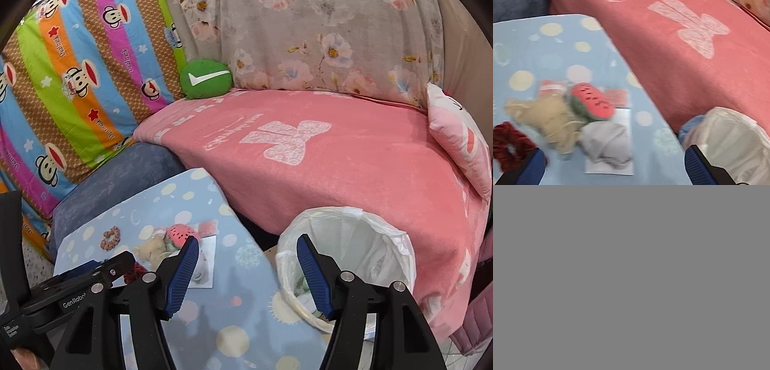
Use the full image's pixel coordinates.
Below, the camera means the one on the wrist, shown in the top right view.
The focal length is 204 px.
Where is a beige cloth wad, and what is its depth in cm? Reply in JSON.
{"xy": [550, 118], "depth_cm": 25.9}
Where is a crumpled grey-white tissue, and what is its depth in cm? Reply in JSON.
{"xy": [606, 147], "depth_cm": 25.6}
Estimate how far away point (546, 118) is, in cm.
25.7
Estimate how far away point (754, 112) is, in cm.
38.6
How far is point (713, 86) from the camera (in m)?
0.421
